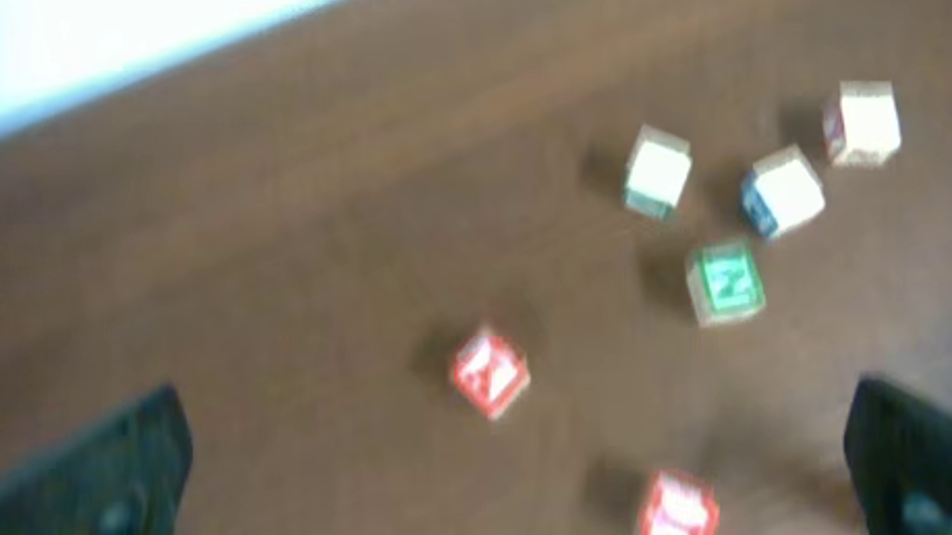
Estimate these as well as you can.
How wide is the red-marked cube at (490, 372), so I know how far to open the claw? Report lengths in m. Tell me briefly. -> 0.037 meters wide.
